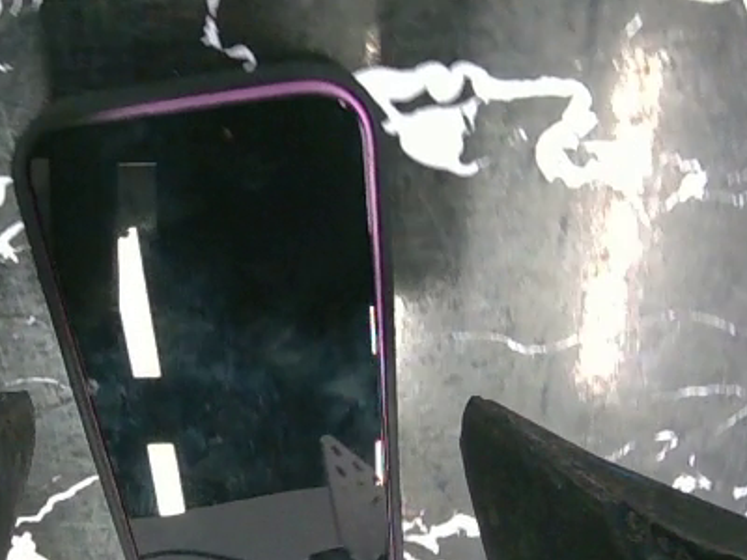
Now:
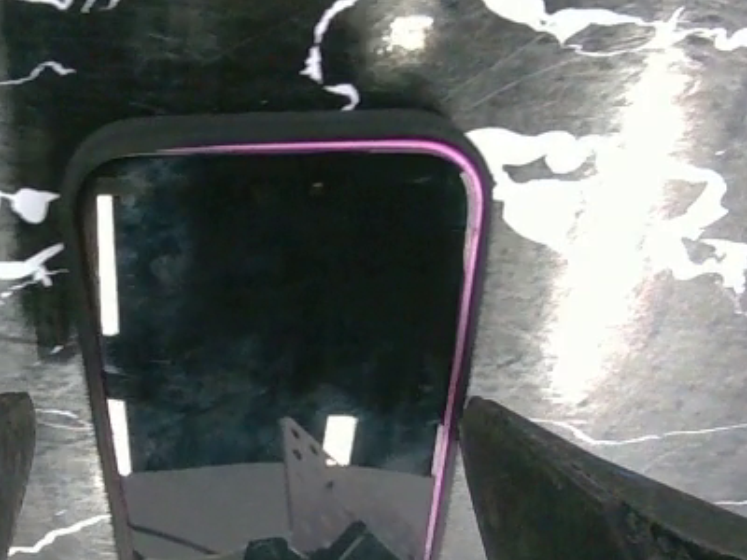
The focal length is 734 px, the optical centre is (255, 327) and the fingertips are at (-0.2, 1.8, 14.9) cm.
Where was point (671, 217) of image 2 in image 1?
[548, 129]
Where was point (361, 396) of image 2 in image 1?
[299, 323]
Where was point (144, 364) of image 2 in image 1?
[103, 313]
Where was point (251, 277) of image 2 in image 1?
[182, 221]
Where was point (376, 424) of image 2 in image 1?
[317, 348]
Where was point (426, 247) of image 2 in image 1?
[333, 179]
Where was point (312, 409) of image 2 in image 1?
[258, 340]
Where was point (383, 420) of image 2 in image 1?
[323, 344]
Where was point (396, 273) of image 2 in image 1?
[310, 205]
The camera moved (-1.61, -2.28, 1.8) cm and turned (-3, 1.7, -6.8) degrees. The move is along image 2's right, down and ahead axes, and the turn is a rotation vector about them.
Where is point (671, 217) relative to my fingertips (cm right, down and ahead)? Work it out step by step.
Same point in image 1: (548, 129)
Lens distortion: small
Corrected for the turn = (548, 129) rotated by (3, -1.7, 6.8) degrees = (551, 125)
Shift in x = 551 - 671 = -120 px
Pixels from centre = 551 - 255 = 296 px
Depth = (focal length * move right - pixels from centre * move ahead) / shift = (734 * (-1.61) - 296 * 1.8) / (-120) = (-1181.74 - 532.8) / (-120) = -1714.54 / (-120) = 14.3 cm
Right of the camera = (x - centre x) * depth / focal length = (671 - 255) * 14.3 / 734 = 8.1 cm
Down from the camera = (y - centre y) * depth / focal length = (217 - 327) * 14.3 / 734 = -2.1 cm
From the fingertips = (right, down, depth) - fingertips = (8.1, -2.1, 14.3) - (-0.2, 1.8, 14.9) = (8.3, -3.9, -0.6) cm
Between the fingers? no
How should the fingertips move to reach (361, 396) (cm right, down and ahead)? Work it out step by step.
Same point in image 1: (299, 323)
Lens distortion: small
Corrected for the turn = (299, 323) rotated by (3, -1.7, 6.8) degrees = (280, 289)
Shift in y = 289 - 396 = -107 px
Pixels from centre = 289 - 327 = -38 px
Depth = (focal length * move down - pixels from centre * move ahead) / shift = (734 * (-2.28) - (-38) * 1.8) / (-107) = (-1673.52 - (-68.4)) / (-107) = -1605.12 / (-107) = 15.0 cm
Right of the camera = (x - centre x) * depth / focal length = (361 - 255) * 15.0 / 734 = 2.2 cm
Down from the camera = (y - centre y) * depth / focal length = (396 - 327) * 15.0 / 734 = 1.4 cm
From the fingertips = (right, down, depth) - fingertips = (2.2, 1.4, 15.0) - (-0.2, 1.8, 14.9) = (2.4, -0.4, 0.1) cm
Between the fingers? maybe
